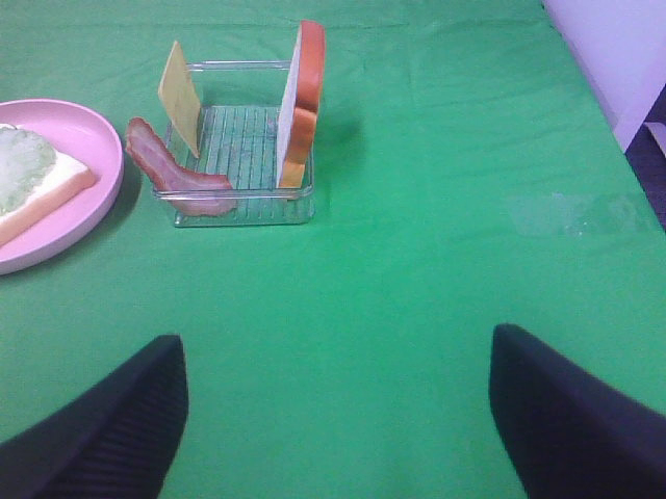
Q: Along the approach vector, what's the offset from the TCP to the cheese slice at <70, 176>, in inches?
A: 14.2
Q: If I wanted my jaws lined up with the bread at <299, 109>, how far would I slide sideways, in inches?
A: 0.8 left
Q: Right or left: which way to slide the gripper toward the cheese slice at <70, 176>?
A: left
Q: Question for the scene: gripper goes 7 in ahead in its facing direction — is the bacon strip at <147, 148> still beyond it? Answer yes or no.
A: Yes.
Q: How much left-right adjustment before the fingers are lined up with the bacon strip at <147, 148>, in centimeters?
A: 14.3 left
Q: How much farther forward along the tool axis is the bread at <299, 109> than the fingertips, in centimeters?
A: 31.6
